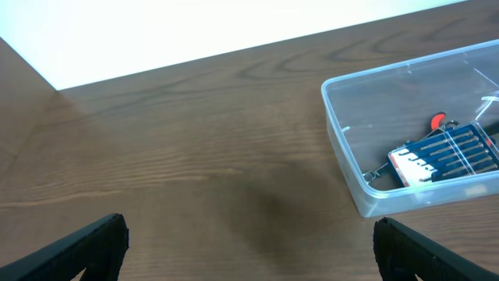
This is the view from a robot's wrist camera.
<question>Distance the end effector must still advance to draw level with the container located at x=383, y=101?
(A) 3.8 cm
(B) 8.0 cm
(C) 35.6 cm
(D) 16.8 cm</question>
<answer>C</answer>
<question>Is it a move to the right to line the TCP up with the container located at x=383, y=101?
(A) No
(B) Yes</question>
<answer>B</answer>
